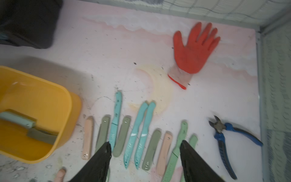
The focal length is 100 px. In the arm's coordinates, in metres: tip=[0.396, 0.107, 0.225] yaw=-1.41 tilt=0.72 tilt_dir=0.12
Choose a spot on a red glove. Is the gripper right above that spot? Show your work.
Red glove: at (193, 52)
Going straight down, the gripper lands at: (141, 128)
Error right in the image ≈ 0.160 m
Error up in the image ≈ 0.216 m
Image right, in the arm's axes = (cos(yaw), sin(yaw)) = (cos(-1.41), sin(-1.41)) = (0.160, -0.987)
Image up, in the arm's axes = (-sin(yaw), cos(yaw)) = (0.987, 0.160)
Move = error right · image right + error up · image up = 0.160 · (0.160, -0.987) + 0.216 · (0.987, 0.160) = (0.239, -0.123) m
Goal = tip + move = (0.396, 0.107) + (0.239, -0.123) = (0.635, -0.016) m
Distance to move = √(0.239² + (-0.123)²) = 0.269 m
Lined up (within 0.02 m)? 0.269 ≥ 0.02, so no
